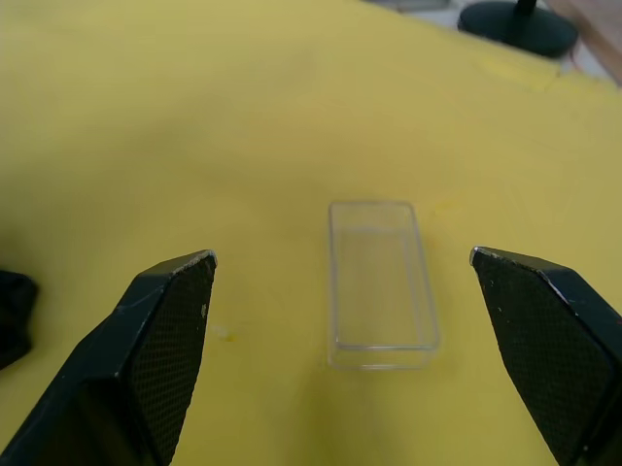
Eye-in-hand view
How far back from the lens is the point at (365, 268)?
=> 15.6 cm or so.
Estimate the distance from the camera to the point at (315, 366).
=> Depth: 13.1 cm.
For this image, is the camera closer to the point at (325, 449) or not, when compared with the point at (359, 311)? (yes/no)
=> yes
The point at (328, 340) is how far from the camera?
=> I'd estimate 13.8 cm.
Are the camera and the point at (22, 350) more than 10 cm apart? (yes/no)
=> yes
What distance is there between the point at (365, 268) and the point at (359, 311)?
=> Somewhere around 1.9 cm.
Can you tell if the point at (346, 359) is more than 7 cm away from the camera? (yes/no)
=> yes
